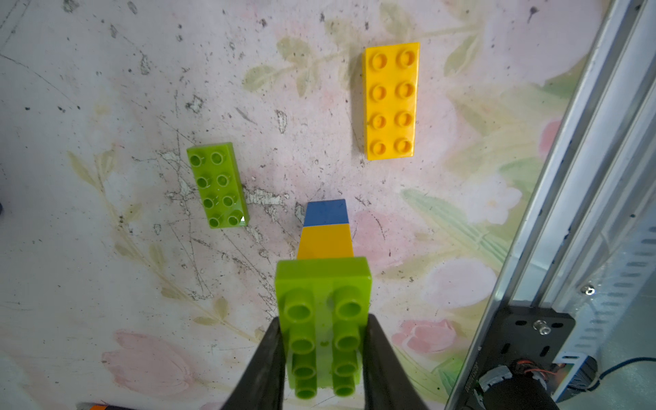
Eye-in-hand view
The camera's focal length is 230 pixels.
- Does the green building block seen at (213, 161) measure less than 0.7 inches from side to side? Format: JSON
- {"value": false}
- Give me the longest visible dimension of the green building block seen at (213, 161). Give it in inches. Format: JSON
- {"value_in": 2.5}
